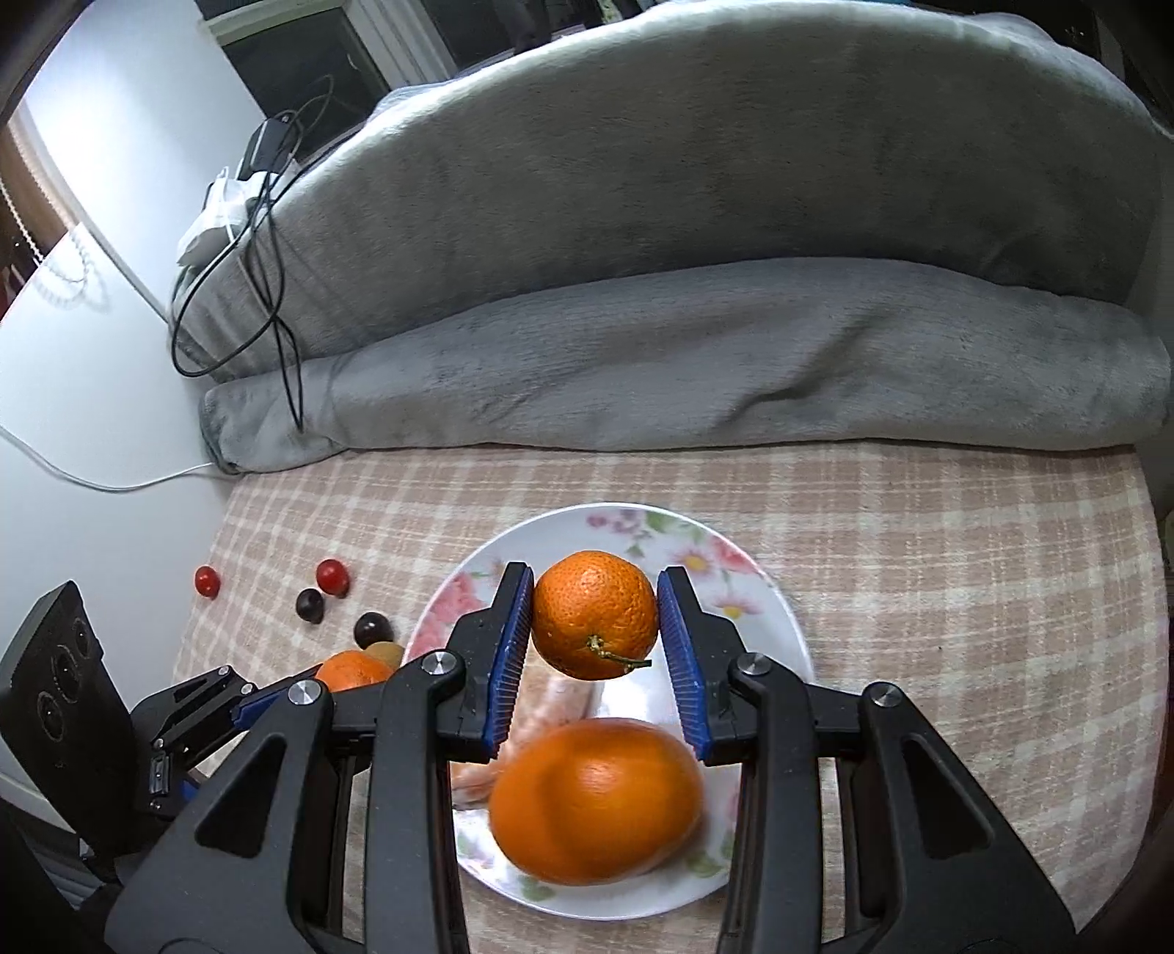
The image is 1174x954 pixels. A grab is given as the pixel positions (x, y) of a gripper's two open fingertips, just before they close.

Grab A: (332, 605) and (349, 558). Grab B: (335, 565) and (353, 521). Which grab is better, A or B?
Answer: A

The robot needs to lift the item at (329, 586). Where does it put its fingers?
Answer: [[333, 611], [345, 552]]

